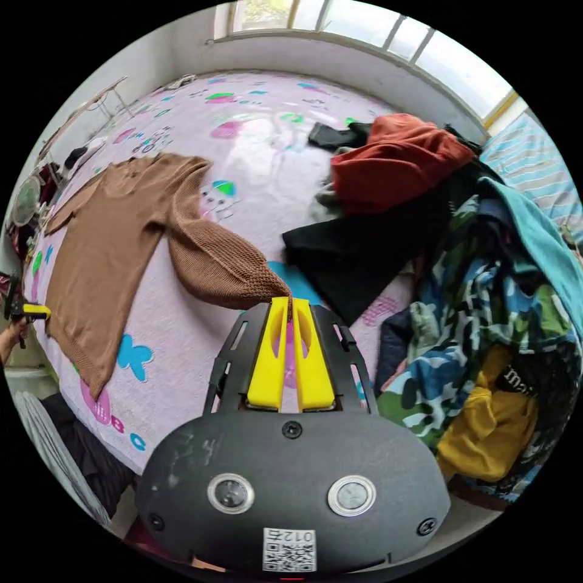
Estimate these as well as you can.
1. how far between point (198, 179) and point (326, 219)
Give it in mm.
~303 mm
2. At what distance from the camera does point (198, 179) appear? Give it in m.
~0.297 m
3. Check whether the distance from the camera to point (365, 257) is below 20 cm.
No
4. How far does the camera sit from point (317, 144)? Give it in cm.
~39.3 cm
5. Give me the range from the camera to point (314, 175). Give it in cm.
~36.0 cm
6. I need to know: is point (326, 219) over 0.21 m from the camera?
Yes
